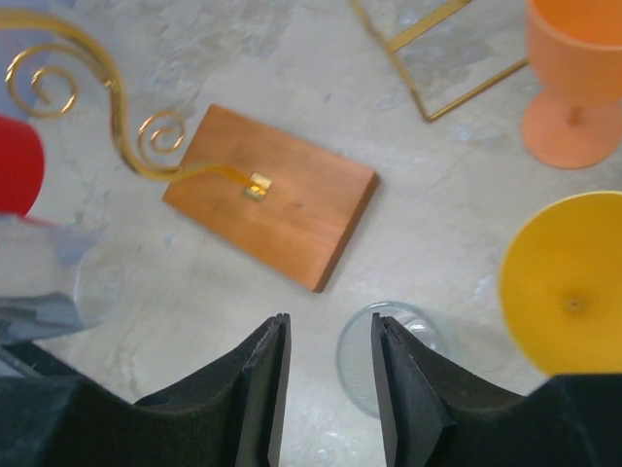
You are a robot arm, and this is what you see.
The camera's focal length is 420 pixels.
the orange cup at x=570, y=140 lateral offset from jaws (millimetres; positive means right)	+187
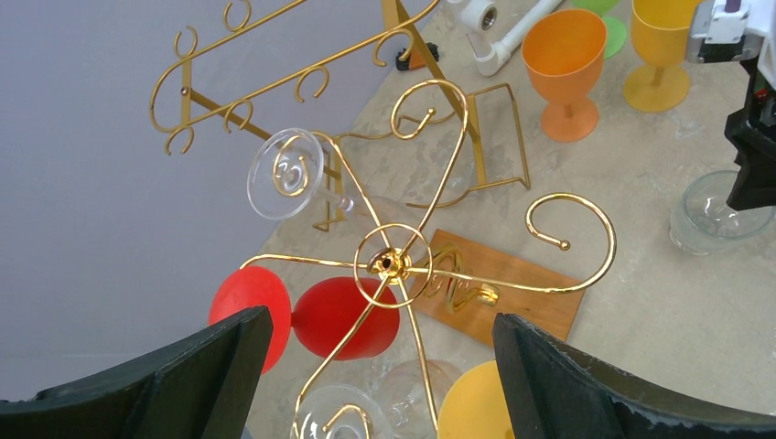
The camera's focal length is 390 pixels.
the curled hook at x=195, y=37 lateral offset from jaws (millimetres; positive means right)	-197
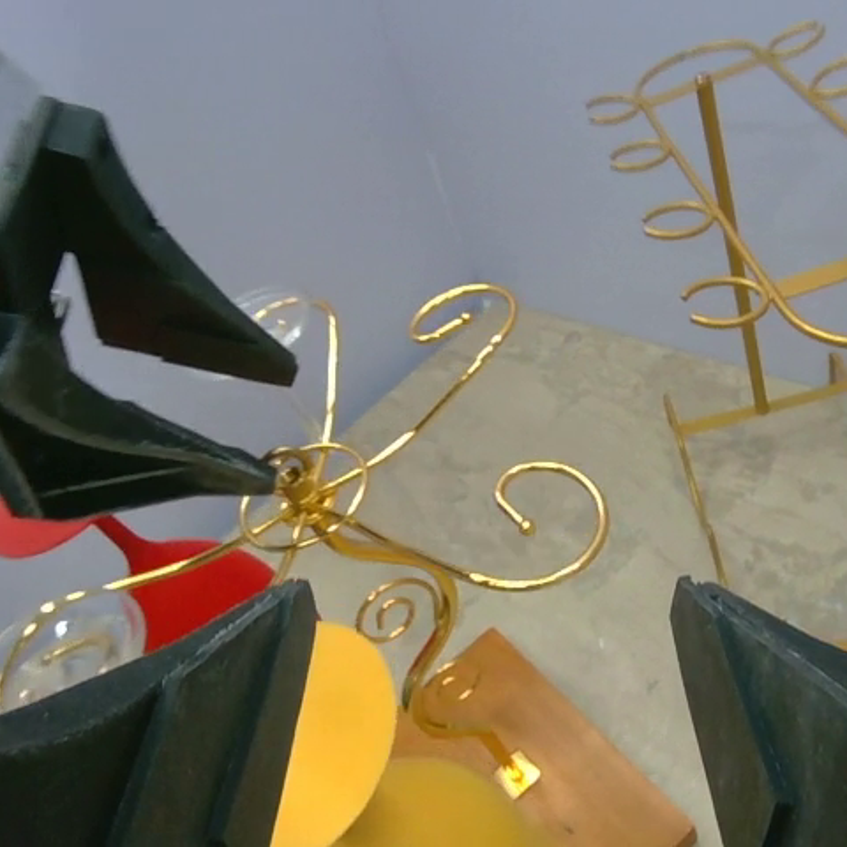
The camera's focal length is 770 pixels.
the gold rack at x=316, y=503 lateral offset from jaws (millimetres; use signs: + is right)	-74
